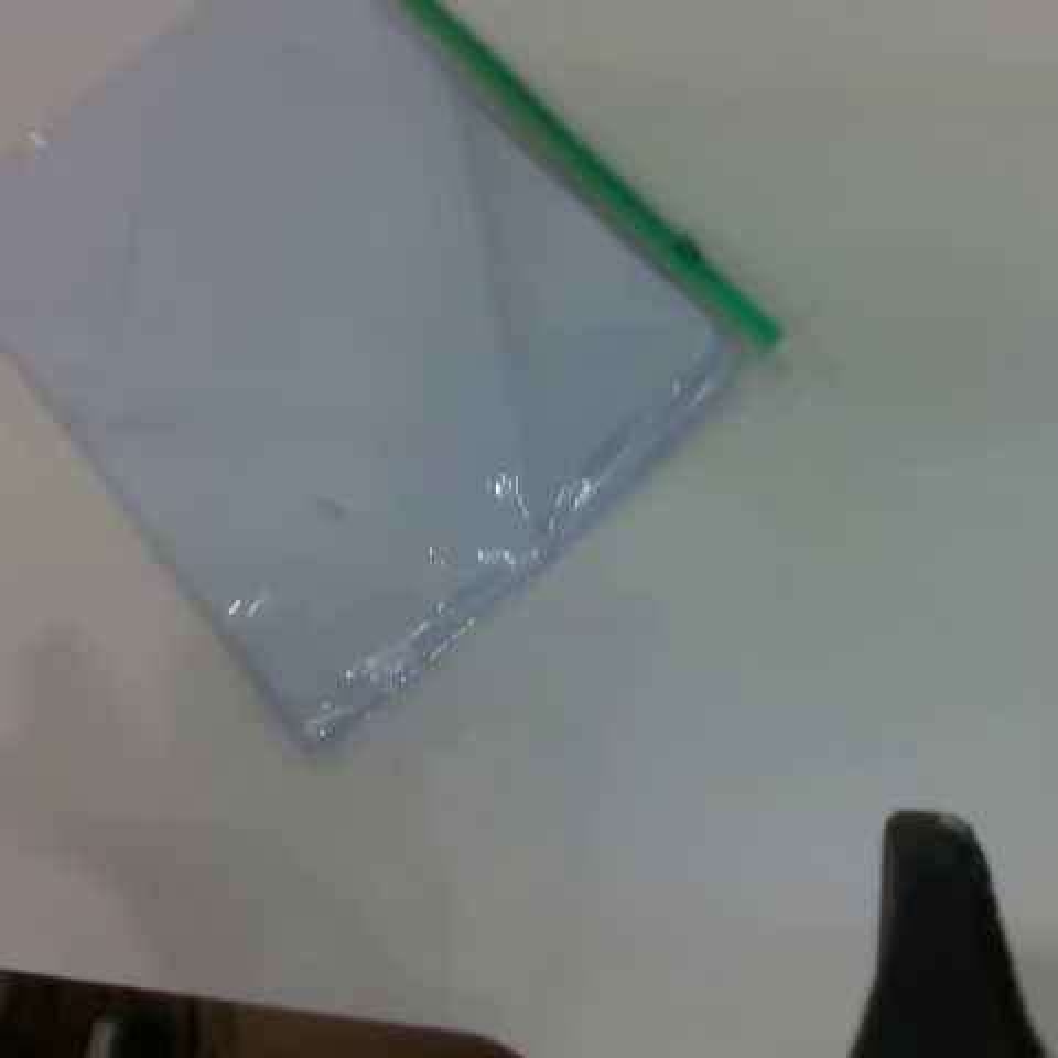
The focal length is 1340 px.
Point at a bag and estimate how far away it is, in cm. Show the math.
Pixel: (351, 373)
Endpoints: (120, 493), (563, 126)
Span in pixels = √((563 − 120)² + (493 − 126)²) = 575 px
True span ≈ 23.1 cm
Depth = focal length × true span / span in pixels = 1340 × 23.1 / 575 = 53.8 cm
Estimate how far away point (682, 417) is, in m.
0.511
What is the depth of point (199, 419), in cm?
54.1
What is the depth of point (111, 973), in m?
0.485
